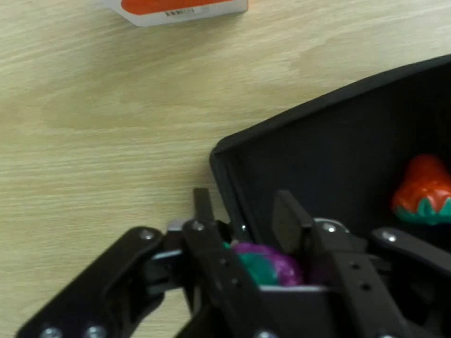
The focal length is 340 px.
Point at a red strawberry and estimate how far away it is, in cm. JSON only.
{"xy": [431, 190], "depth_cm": 23.9}
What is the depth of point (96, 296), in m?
0.09
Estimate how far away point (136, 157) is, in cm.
31.4
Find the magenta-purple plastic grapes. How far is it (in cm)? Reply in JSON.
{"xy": [279, 263], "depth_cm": 13.5}
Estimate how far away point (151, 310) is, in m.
0.12
